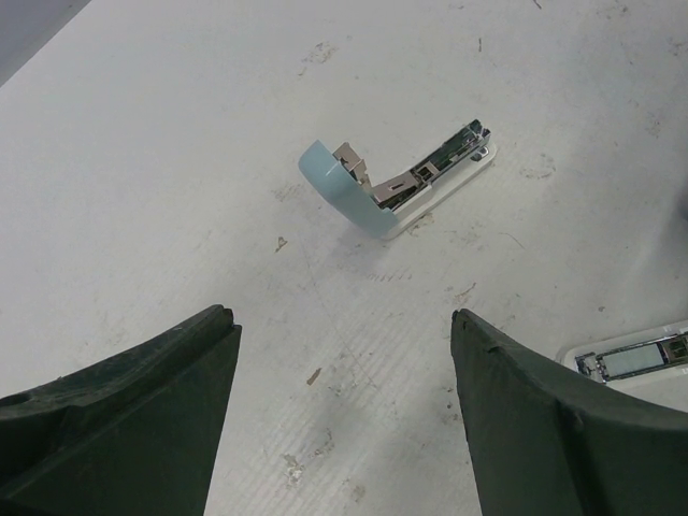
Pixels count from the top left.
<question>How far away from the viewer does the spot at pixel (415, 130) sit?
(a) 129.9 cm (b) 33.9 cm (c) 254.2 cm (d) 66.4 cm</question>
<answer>(b)</answer>
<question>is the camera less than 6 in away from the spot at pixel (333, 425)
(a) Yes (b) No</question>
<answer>(b)</answer>
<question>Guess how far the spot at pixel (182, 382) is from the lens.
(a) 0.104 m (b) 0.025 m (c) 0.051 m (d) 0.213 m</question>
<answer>(a)</answer>
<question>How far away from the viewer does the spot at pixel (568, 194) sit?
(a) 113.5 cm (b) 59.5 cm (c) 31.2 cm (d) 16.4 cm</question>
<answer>(c)</answer>
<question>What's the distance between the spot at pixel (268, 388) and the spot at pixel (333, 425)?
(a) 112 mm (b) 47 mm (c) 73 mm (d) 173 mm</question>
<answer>(b)</answer>
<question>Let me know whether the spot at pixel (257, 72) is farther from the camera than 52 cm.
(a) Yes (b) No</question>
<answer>(b)</answer>
